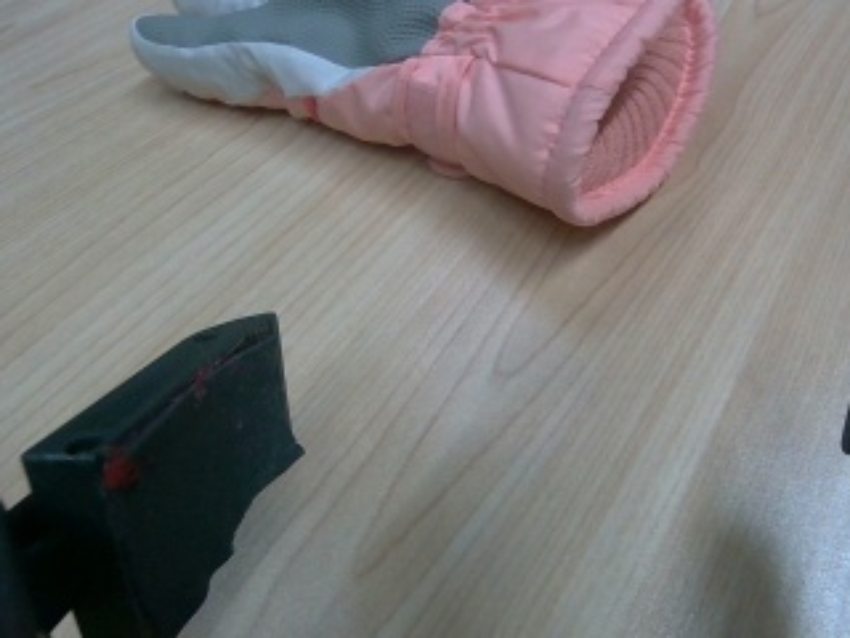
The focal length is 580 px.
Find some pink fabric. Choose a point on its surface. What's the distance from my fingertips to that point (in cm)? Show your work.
Where the fingertips would meet: pixel (561, 357), depth ≈ 11.4 cm
Pink fabric: pixel (545, 99), depth ≈ 13.3 cm
Forward = object depth - fingertip depth = 13.3 - 11.4 = 1.9 cm
Right of the fingertips ≈ -0.2 cm
Down from the fingertips ≈ -5.8 cm
Distance = √(forward² + right² + down²) = √(1.9² + (-0.2)² + (-5.8)²) = 6.1 cm
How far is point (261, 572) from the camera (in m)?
0.110
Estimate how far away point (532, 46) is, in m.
0.137
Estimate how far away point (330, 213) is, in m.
0.169
